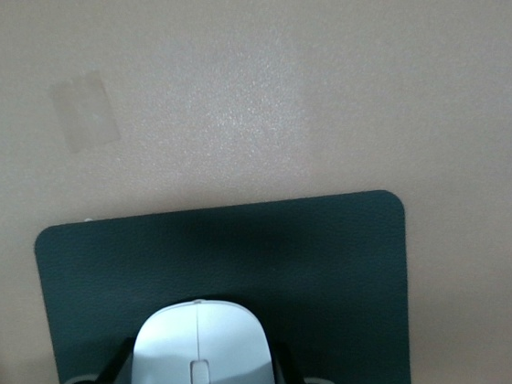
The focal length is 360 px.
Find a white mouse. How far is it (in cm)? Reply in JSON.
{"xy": [198, 367], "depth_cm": 13.3}
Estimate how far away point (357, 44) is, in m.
0.14
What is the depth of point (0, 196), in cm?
15.2
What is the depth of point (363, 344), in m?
0.16
